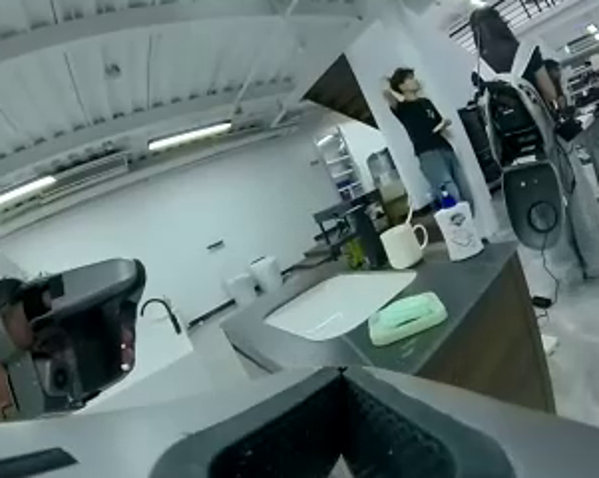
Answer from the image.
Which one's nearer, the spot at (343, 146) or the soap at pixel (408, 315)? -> The soap at pixel (408, 315)
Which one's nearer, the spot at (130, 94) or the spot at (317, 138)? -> The spot at (130, 94)
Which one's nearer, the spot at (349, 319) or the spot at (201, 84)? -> The spot at (349, 319)
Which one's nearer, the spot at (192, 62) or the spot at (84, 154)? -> The spot at (192, 62)
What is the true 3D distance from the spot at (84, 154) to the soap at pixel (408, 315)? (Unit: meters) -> 4.69 m
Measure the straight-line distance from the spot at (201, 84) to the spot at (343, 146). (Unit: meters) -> 2.66 m
